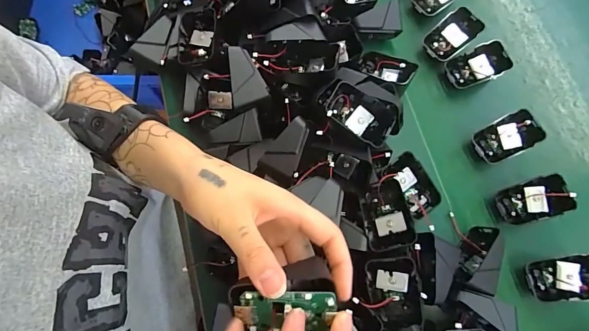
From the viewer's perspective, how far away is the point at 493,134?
1.380 feet

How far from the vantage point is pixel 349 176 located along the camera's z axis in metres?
0.36

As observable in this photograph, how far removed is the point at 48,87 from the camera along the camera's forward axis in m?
0.30

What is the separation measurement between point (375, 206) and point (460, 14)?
0.28 meters

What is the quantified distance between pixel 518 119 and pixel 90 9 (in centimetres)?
91.9

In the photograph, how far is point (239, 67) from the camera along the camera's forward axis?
356 millimetres

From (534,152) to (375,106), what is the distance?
8.94 inches

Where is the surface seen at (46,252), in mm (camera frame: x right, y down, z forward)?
(-147, 51, 200)

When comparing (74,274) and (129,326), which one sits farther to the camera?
(129,326)

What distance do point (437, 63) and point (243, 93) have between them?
0.27 meters

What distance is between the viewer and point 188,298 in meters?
0.40

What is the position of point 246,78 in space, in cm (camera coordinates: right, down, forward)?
(-5.1, -9.1, 35.8)

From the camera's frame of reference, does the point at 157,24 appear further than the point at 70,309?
Yes

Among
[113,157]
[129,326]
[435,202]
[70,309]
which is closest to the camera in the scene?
[70,309]

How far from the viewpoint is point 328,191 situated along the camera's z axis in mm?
328

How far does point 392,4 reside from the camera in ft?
1.36

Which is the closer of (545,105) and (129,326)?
(129,326)

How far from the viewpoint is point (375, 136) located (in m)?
0.35

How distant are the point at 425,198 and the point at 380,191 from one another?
69 mm

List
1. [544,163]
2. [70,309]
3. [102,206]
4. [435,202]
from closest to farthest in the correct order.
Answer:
[70,309] < [102,206] < [435,202] < [544,163]

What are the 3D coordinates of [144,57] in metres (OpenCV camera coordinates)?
(-0.183, -0.132, 0.411)

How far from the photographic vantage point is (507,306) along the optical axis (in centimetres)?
35.0
